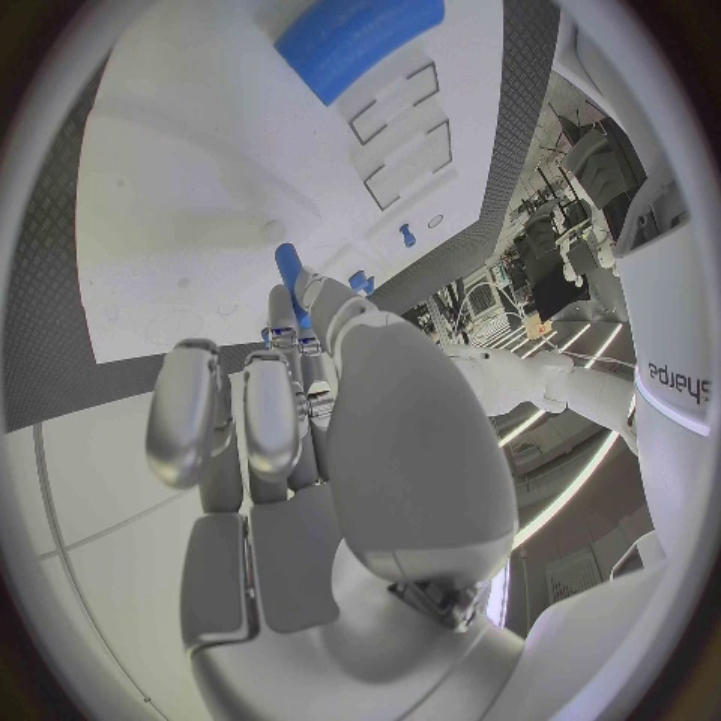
<question>Which is further off, the spot at pixel [359, 171] or the spot at pixel [427, 200]?</question>
<answer>the spot at pixel [427, 200]</answer>
<question>Is the spot at pixel [232, 364] nearer than 70 centimeters to the camera or not?</question>
<answer>yes</answer>
<question>From the camera, how far is the spot at pixel [503, 394]?</question>
<answer>33.1 centimeters</answer>
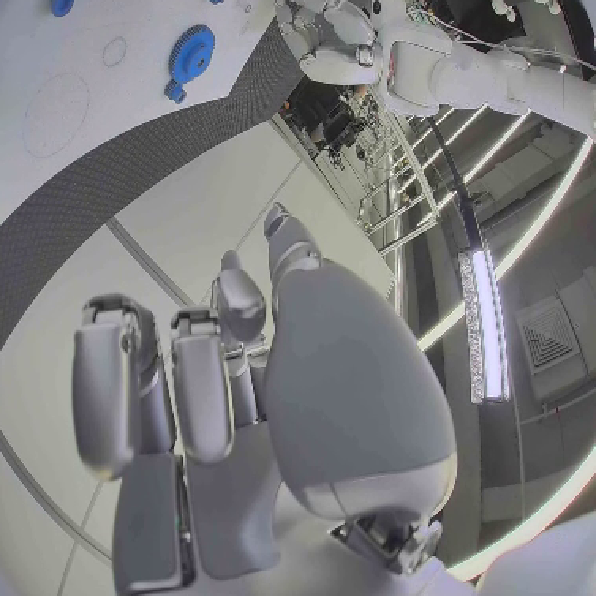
<question>Which is further off, the spot at pixel [181, 149] or the spot at pixel [244, 139]?</question>
<answer>the spot at pixel [244, 139]</answer>
<question>Is the spot at pixel [329, 136] nearer than 75 centimeters to the camera or not?</question>
<answer>no</answer>
<question>From the camera, how far is the spot at pixel [365, 255]?</question>
<answer>128.4 centimeters</answer>
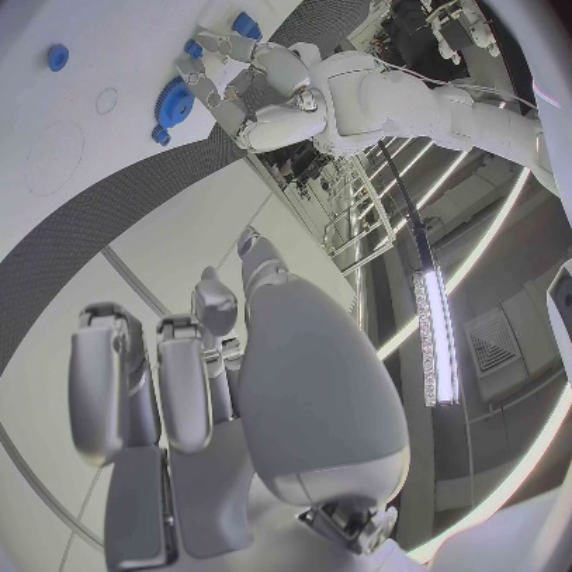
<question>Which is further off, the spot at pixel [114, 148] or the spot at pixel [397, 252]?</question>
<answer>the spot at pixel [397, 252]</answer>
<question>Is the spot at pixel [280, 160] nearer than 380 centimeters to the camera or not?</question>
<answer>yes</answer>
<question>From the camera, how far is the spot at pixel [180, 242]?</question>
<answer>90.9 centimeters</answer>
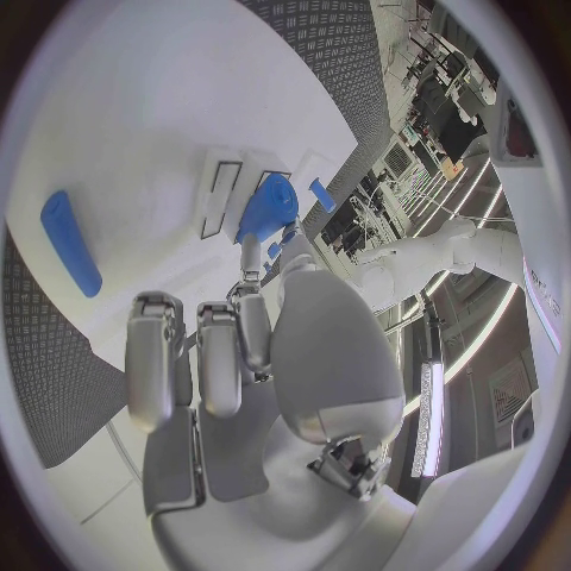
<question>Which is further off, the spot at pixel [321, 194] or the spot at pixel [199, 125]?</question>
<answer>the spot at pixel [321, 194]</answer>
<question>Is the spot at pixel [213, 289] nearer than 10 centimeters to the camera or not?</question>
<answer>no</answer>
<question>From the camera, how far is the spot at pixel [194, 289]?</question>
<answer>19.3 centimeters</answer>
